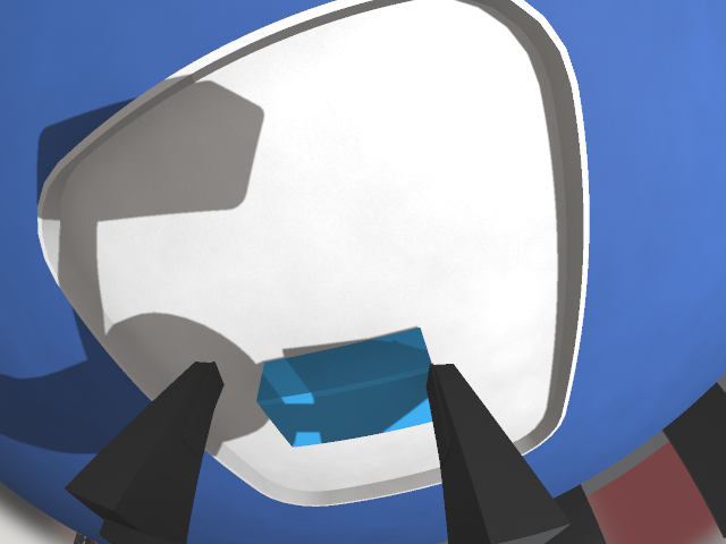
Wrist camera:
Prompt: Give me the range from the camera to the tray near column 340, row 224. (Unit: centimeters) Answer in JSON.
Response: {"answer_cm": 10.5}

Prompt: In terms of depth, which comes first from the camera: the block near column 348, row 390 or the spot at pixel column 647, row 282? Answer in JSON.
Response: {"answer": "block near column 348, row 390"}

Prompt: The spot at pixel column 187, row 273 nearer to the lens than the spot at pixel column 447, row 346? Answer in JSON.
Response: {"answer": true}

